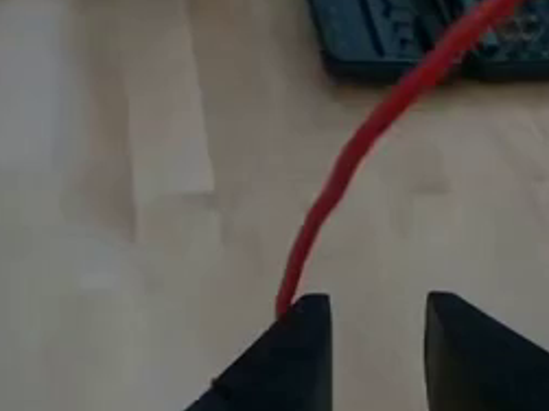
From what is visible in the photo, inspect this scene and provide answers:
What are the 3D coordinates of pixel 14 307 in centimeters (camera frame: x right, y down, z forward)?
(-12.1, 4.7, 33.6)

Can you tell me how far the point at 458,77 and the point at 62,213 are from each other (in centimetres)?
25.1

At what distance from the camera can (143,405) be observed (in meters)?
0.306

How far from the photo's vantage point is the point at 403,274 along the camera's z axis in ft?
1.147

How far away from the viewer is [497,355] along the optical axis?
8.1cm

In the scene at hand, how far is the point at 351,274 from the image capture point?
34.9 cm

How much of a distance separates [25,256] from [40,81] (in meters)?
0.130

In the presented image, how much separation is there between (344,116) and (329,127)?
1.3 cm

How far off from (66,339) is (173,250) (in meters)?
0.066

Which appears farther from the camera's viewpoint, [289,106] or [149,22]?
[149,22]

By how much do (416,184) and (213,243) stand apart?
0.116 meters

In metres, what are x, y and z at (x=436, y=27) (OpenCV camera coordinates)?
(0.104, -0.114, 0.450)

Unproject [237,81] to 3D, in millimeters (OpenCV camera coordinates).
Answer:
(-22, -76, 438)

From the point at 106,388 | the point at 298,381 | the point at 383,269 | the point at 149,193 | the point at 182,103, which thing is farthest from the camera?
the point at 182,103

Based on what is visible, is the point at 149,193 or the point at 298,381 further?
the point at 149,193

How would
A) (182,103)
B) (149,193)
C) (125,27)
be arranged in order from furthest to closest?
1. (125,27)
2. (182,103)
3. (149,193)

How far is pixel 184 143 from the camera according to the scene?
0.404m

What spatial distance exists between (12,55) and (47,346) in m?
0.210

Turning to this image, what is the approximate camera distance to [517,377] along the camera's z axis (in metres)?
0.075

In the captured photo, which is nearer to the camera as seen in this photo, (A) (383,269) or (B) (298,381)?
(B) (298,381)

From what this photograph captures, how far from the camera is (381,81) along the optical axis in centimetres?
43.7

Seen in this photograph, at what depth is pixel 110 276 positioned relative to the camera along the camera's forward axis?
0.347 meters

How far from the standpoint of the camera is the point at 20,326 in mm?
329
